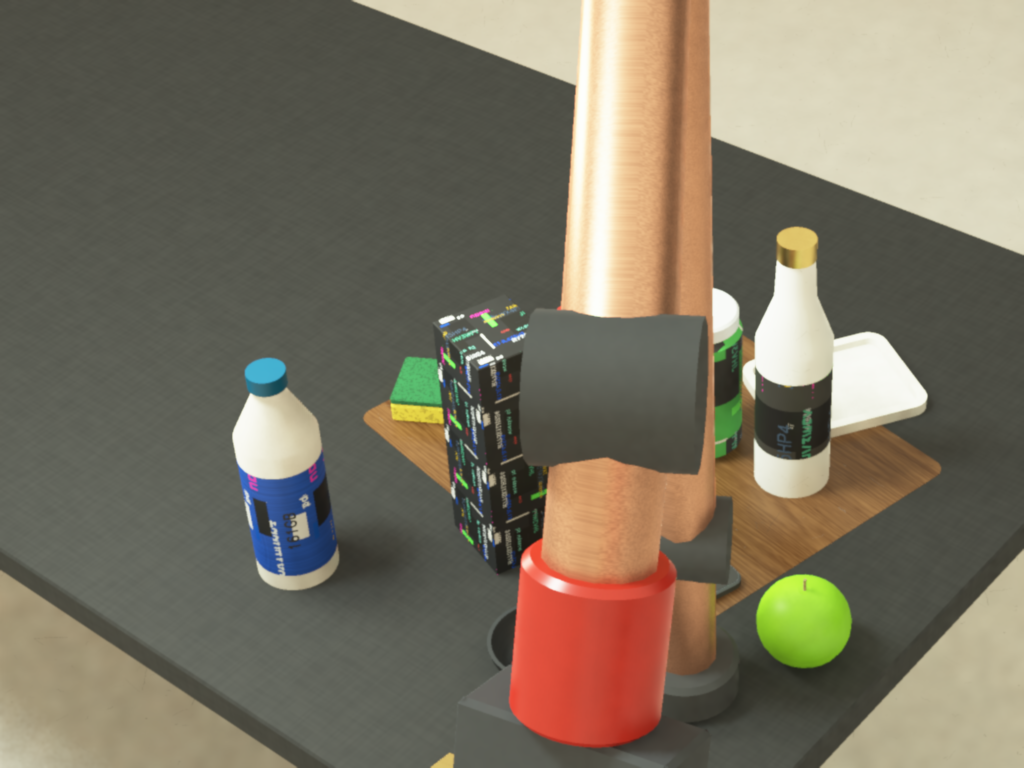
Camera-to-bottle at <793, 376> range? Answer in a sentence.
=> In this image, the depth of the bottle at <793, 376> is roughly 1.61 meters.
How wide is the bottle at <793, 376>, for grasping purposes? Answer in a sentence.
=> To fit around the bottle at <793, 376>, the fingers should spread 0.06 meters.
Looking at this photo, what's the depth of the box at <489, 431>? Tell me briefly.
=> The box at <489, 431> is at a depth of 1.55 meters.
